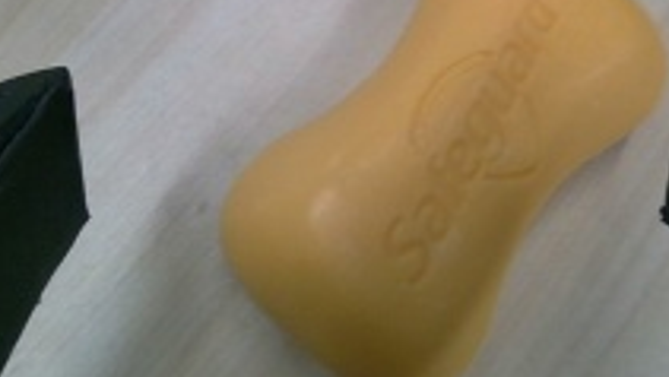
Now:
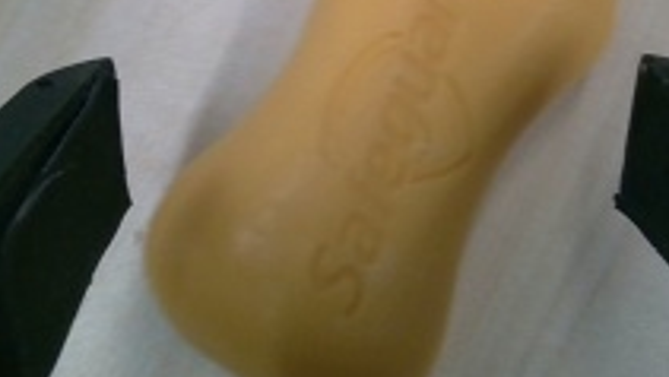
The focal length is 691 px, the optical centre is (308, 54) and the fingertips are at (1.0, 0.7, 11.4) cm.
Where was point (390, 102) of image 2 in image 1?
[474, 107]
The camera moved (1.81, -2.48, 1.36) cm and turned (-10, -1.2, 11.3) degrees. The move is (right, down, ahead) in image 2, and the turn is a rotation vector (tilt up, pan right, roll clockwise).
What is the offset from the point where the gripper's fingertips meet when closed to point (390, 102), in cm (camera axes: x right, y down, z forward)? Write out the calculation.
Same point in image 1: (474, 107)
Lens distortion: small
With the camera's turn undone = (474, 107) rotated by (10, 1.2, -11.3) degrees = (486, -49)
Parallax in y = -49 - 102 = -151 px
Pixels from centre = -49 - 54 = -103 px
Depth = (focal length * move down - pixels from centre * move ahead) / parallax = (691 * (-2.48) - (-103) * 1.36) / (-151) = (-1713.68 - (-140.08)) / (-151) = -1573.6 / (-151) = 10.4 cm
Right of the camera = (x - centre x) * depth / focal length = (390 - 308) * 10.4 / 691 = 1.2 cm
Down from the camera = (y - centre y) * depth / focal length = (102 - 54) * 10.4 / 691 = 0.7 cm
From the fingertips = (right, down, depth) - fingertips = (1.2, 0.7, 10.4) - (1.0, 0.7, 11.4) = (0.2, 0.0, -1.0) cm
Between the fingers? yes
